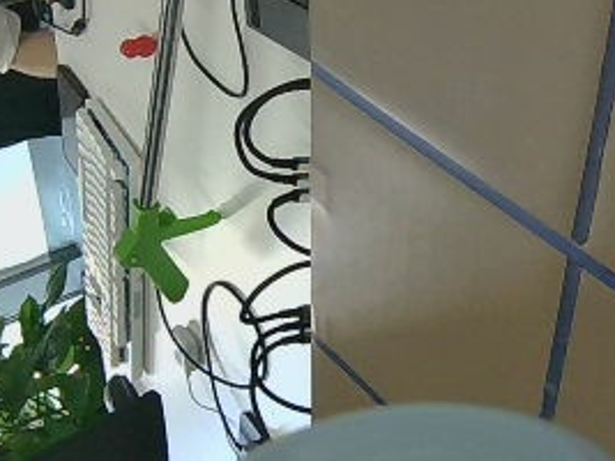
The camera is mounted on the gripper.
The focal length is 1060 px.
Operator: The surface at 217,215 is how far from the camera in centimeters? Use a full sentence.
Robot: The distance from the camera to the surface at 217,215 is 108.4 cm.
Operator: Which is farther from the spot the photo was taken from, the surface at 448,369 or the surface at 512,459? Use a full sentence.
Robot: Of the pair the surface at 448,369 and the surface at 512,459, the one farther out is the surface at 448,369.
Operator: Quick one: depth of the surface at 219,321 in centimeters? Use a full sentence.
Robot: From the viewpoint of this photo, the surface at 219,321 is 119.2 cm away.
